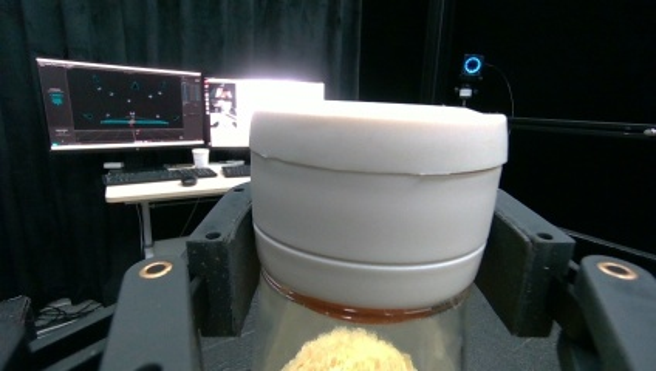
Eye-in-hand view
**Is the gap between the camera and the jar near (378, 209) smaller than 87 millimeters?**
yes

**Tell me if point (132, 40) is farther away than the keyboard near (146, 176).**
yes

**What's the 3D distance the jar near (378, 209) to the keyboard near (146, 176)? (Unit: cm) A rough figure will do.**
The distance is about 145 centimeters.

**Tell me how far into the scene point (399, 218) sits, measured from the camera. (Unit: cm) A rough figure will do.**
Its depth is about 6 centimeters.

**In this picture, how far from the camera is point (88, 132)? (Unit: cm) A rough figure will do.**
Somewhere near 131 centimeters.

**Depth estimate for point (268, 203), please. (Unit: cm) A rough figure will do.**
About 7 centimeters.

